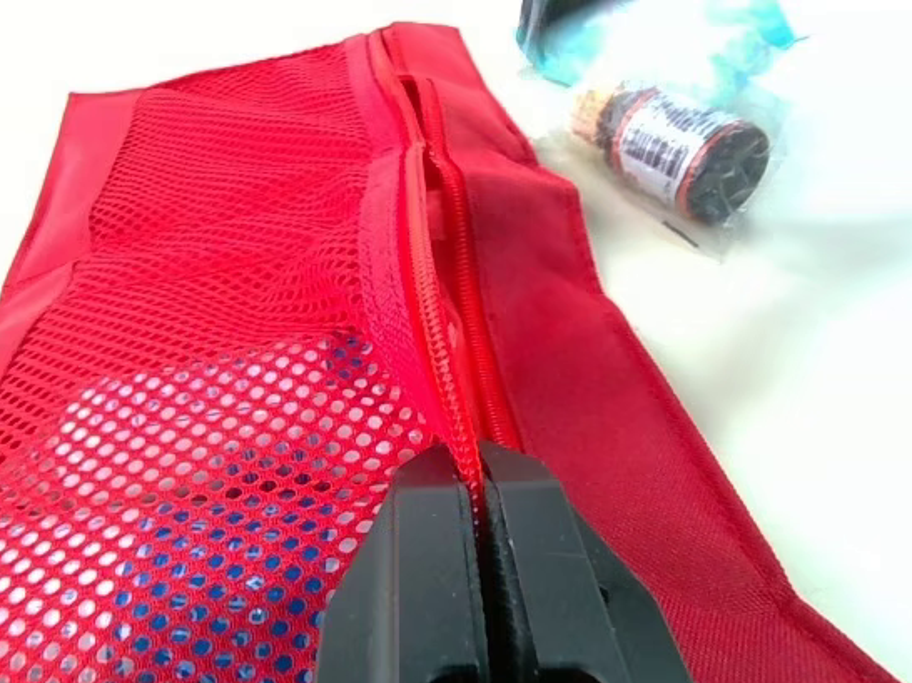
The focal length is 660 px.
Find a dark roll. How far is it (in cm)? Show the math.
Pixel: (682, 147)
Opposite edges: (631, 195), (697, 107)
Span in pixels = sqrt((697 - 631)^2 + (195 - 107)^2) = 110 px
Real span: about 2.9 cm
Depth = focal length * real span / span in pixels = 660 * 2.9 / 110 = 17.4 cm
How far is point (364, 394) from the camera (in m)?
0.125
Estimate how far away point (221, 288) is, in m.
0.163
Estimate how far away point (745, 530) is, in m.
0.121
